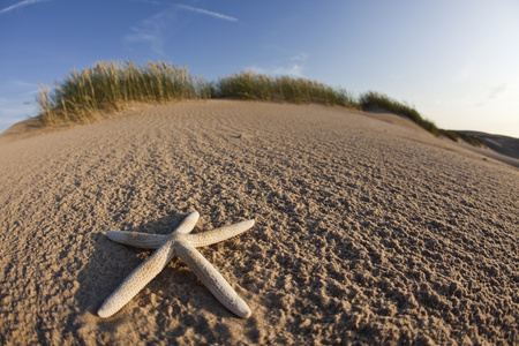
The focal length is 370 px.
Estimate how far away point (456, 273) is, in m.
0.292
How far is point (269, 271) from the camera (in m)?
0.291
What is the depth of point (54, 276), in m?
0.295
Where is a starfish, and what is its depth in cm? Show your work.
Location: (186, 254)
Edges: (105, 300), (252, 226)
Span in pixels = √((252 − 105)² + (300 − 226)²) = 165 px
Actual span ≈ 12.5 cm
Depth = focal length × actual span ÷ span in pixels = 370 × 12.5 ÷ 165 = 28.0 cm
